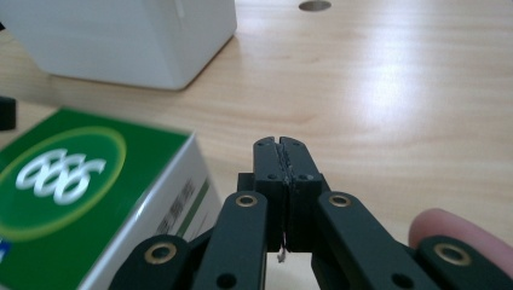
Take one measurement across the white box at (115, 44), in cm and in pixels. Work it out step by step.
True size ≈ 22.2 cm
Edges: (22, 44), (224, 44)
Apparent size = 224 − 22 = 202 px
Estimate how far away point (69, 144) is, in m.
0.11
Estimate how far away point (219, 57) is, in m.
0.31
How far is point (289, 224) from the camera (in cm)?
8.0
